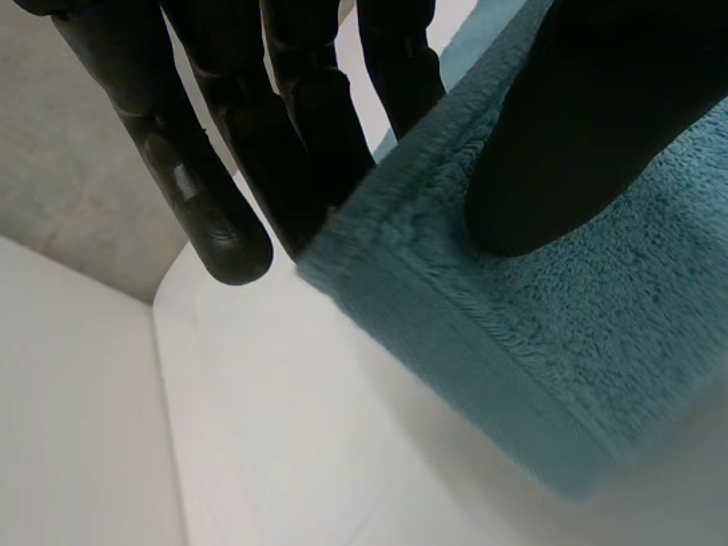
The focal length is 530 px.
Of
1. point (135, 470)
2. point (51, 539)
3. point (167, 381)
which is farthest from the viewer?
point (167, 381)

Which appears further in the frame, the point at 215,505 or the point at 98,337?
the point at 98,337

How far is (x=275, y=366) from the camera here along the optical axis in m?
0.39

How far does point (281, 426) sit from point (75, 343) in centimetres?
28.0

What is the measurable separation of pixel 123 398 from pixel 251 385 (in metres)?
0.16

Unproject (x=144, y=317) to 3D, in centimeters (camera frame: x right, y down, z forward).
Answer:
(-27.3, 5.5, 66.0)

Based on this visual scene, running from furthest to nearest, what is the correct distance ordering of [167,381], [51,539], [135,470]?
[167,381] → [135,470] → [51,539]

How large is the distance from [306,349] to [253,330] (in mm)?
86

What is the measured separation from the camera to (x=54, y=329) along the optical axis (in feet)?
1.69

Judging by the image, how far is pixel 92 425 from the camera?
0.43m

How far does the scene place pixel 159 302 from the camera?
0.68 meters

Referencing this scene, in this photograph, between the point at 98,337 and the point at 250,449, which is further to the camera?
the point at 98,337

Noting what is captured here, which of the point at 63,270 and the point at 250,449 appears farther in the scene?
the point at 63,270

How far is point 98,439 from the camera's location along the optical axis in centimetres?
41.7

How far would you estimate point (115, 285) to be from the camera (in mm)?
690

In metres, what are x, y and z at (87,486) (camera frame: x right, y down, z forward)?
(-0.194, 0.151, 0.370)

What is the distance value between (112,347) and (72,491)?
21.3cm

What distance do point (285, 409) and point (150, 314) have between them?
0.39 metres

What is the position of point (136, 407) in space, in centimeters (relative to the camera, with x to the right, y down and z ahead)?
(-20.7, 12.3, 48.1)

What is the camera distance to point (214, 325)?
50.7 centimetres

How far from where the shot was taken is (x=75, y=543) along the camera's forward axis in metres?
0.33

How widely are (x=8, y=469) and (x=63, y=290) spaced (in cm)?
29.5

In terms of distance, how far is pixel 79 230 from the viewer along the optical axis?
2.141ft
